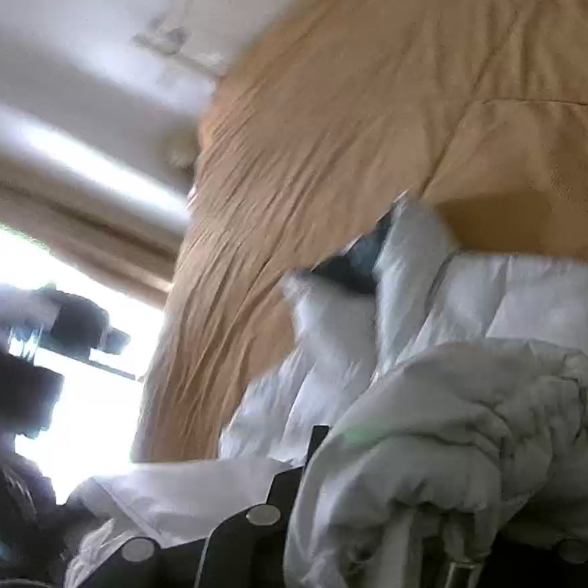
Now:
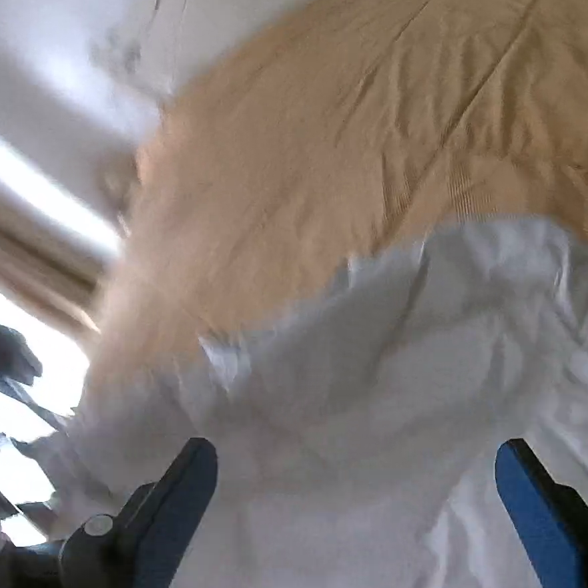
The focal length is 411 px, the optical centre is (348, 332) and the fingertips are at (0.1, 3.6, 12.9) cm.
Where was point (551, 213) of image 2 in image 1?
[559, 145]
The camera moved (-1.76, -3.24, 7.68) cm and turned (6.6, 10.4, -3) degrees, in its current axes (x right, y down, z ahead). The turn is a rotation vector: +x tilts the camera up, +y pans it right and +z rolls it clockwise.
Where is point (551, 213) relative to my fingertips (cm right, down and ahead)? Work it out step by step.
Same point in image 1: (559, 145)
Lens distortion: too large to triangulate
Estimated depth ~ 29.0 cm
Right of the camera ~ 16.3 cm
Down from the camera ~ -9.5 cm
From the fingertips = (right, down, depth) - fingertips = (16.3, -9.5, 29.0) - (0.1, 3.6, 12.9) = (16.2, -13.1, 16.1) cm
Would the fingertips close on that exact spot? no
